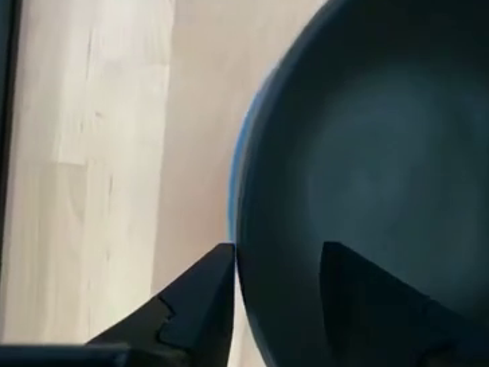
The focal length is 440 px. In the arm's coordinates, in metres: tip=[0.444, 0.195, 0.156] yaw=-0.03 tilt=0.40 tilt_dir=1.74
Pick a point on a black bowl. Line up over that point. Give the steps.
Black bowl: pixel (456, 149)
Spot straight below the gripper: (280, 227)
Gap right in the picture ≈ 0.063 m
Gap up in the picture ≈ 0.033 m
Picture right, in the arm's axes = (cos(yaw), sin(yaw)) = (cos(-0.03), sin(-0.03)) = (1.000, -0.030)
Picture up, in the arm's axes = (-sin(yaw), cos(yaw)) = (0.030, 1.000)
Move = gap right * picture right + gap up * picture up = 0.063 * (1.000, -0.030) + 0.033 * (0.030, 1.000) = (0.064, 0.031) m
New position = tip + move = (0.444, 0.195) + (0.064, 0.031) = (0.508, 0.226) m
Distance to move = sqrt(0.064^2 + 0.031^2) = 0.071 m
Lined up before the move (within 0.02 m)? 0.071 >= 0.02, so no
